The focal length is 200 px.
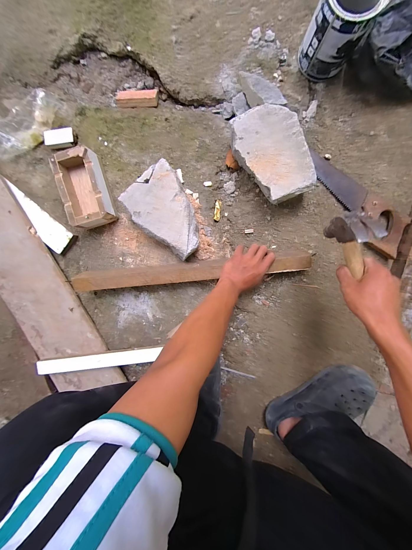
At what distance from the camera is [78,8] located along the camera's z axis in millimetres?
511

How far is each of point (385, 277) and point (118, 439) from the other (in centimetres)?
38.9

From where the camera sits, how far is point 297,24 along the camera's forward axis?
0.471 m

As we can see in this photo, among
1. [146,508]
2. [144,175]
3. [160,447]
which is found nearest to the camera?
[146,508]

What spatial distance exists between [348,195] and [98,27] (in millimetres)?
755

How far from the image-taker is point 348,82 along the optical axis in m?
0.475

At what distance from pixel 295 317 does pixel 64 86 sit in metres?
0.880

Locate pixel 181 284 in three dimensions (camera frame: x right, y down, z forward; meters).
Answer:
(-0.065, 0.026, 0.533)

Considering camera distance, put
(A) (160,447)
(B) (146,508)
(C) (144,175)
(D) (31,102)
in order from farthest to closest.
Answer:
1. (D) (31,102)
2. (C) (144,175)
3. (A) (160,447)
4. (B) (146,508)

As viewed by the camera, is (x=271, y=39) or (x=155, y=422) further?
(x=271, y=39)

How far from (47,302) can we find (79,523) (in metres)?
0.545

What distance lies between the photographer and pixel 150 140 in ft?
1.675

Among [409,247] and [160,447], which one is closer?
[160,447]

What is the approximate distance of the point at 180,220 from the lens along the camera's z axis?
44.8cm

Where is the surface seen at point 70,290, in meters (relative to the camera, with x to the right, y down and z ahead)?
(-0.355, 0.040, 0.526)

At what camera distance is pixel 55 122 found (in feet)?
1.713

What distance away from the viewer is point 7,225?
515mm

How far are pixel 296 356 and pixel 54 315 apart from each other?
25.72 inches

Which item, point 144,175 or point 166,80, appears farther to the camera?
point 166,80

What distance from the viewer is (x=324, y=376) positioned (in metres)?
0.511

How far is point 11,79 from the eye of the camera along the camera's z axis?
21.02 inches

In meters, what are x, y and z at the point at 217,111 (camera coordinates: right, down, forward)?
(0.031, -0.422, 0.522)

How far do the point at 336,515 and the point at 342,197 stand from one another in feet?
1.982
